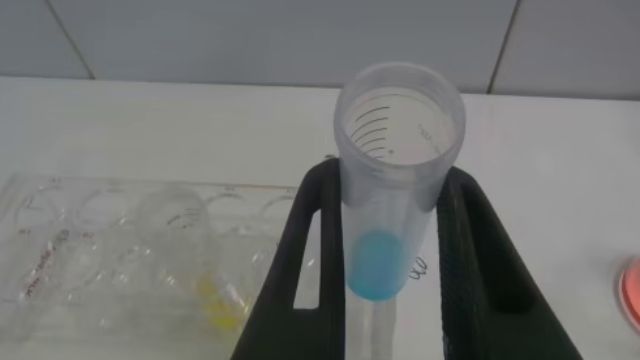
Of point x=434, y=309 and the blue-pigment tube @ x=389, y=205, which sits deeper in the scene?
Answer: point x=434, y=309
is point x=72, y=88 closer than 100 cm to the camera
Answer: yes
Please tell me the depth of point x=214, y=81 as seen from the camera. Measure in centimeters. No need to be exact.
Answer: 44
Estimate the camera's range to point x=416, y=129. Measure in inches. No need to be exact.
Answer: 5
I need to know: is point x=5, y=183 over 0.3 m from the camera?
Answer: yes
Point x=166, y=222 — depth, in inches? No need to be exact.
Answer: 8
